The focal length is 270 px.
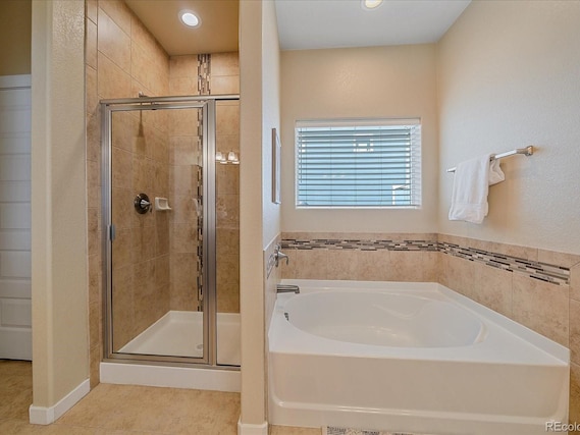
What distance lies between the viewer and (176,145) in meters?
2.20

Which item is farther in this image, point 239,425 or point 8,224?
point 8,224

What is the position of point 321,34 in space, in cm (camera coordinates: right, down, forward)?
(26, -151, 226)

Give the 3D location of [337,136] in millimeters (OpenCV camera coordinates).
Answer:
(439, -750, 2534)

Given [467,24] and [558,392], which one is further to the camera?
[467,24]

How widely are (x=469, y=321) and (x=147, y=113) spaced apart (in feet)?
8.71

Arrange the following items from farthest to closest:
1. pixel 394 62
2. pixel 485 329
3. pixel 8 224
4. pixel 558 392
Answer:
pixel 394 62 → pixel 8 224 → pixel 485 329 → pixel 558 392

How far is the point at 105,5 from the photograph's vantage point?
6.16ft

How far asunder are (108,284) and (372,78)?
265 centimetres

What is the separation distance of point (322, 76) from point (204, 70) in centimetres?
116

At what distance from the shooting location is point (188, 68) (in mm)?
2682

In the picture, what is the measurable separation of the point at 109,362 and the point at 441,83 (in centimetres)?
329

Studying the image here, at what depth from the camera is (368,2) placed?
6.32 ft

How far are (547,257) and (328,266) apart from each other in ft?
4.75

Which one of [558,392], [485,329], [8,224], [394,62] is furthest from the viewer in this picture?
[394,62]

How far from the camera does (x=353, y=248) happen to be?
2.45 metres

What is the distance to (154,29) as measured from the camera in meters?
2.33

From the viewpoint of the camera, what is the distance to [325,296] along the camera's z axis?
232 centimetres

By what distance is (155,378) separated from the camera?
178 cm

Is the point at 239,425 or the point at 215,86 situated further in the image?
the point at 215,86

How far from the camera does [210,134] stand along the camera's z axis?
189 centimetres

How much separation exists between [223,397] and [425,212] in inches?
83.2

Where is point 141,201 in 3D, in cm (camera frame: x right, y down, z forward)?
(-118, -13, 215)
